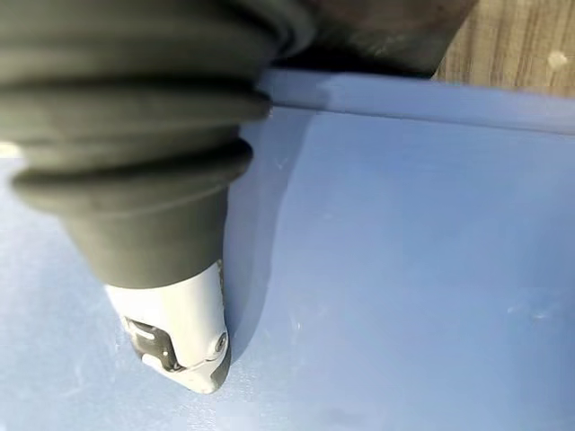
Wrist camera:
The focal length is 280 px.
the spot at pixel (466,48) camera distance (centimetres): 56
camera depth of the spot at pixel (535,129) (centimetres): 16
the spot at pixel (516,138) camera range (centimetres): 17
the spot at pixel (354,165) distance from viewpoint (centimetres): 17
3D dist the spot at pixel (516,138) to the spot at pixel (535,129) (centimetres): 1
